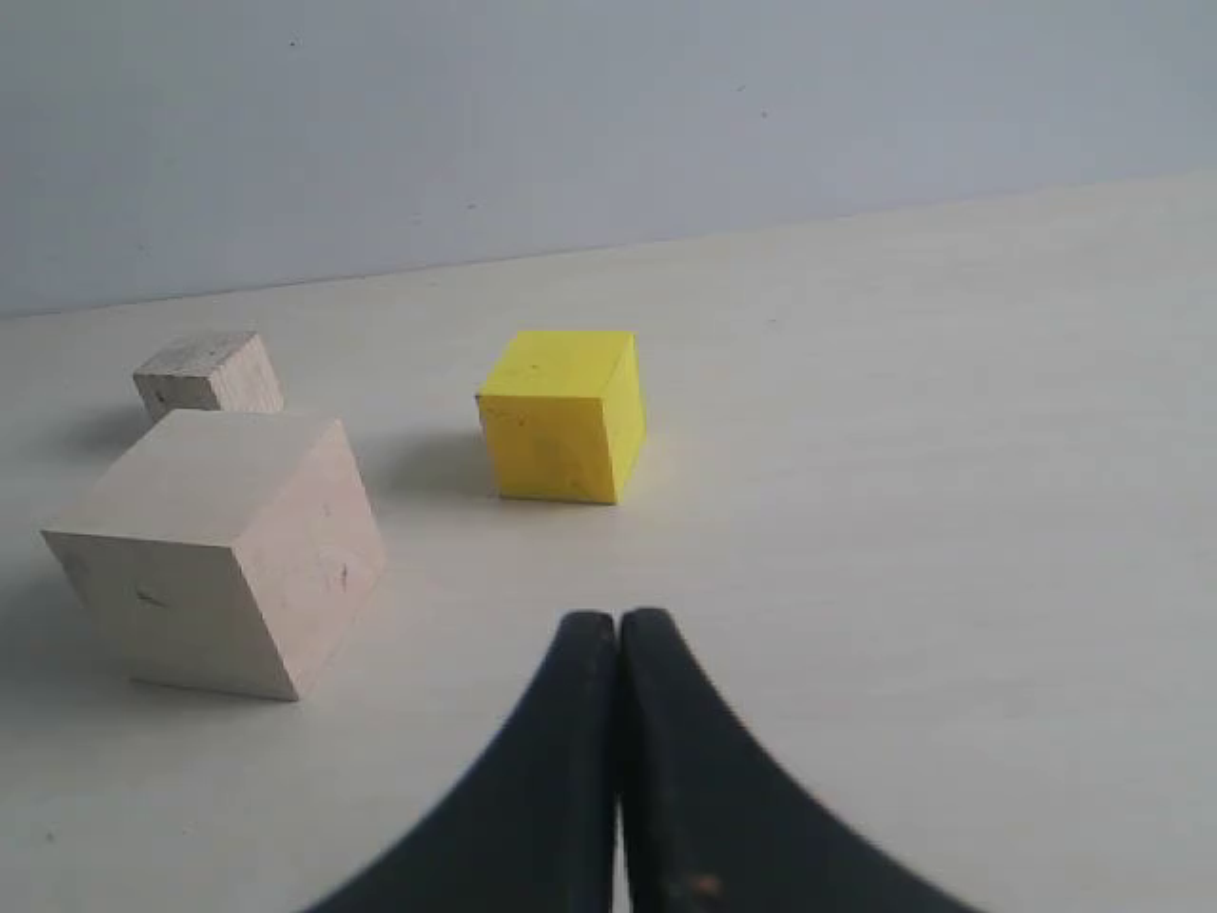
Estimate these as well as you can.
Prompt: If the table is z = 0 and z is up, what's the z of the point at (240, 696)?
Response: 0 mm

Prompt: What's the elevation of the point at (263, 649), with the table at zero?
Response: 29 mm

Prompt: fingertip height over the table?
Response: 178 mm

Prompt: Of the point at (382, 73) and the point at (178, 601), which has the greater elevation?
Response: the point at (382, 73)

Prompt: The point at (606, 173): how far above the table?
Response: 54 mm

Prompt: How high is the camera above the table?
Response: 271 mm

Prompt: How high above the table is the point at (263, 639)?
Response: 35 mm

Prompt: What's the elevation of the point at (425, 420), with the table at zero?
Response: 0 mm

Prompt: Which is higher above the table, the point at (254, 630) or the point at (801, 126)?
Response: the point at (801, 126)

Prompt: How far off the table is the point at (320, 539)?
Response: 43 mm

